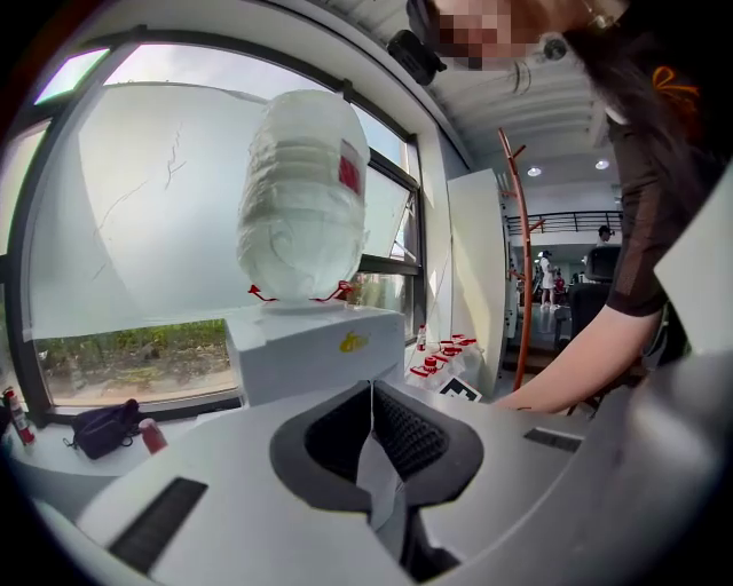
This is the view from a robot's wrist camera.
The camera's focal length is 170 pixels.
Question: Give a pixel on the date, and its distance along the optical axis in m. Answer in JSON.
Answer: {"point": null, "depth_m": null}

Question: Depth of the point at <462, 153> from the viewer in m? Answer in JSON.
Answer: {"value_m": 1.751}

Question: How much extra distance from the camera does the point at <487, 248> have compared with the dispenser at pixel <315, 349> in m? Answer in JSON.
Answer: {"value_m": 0.950}

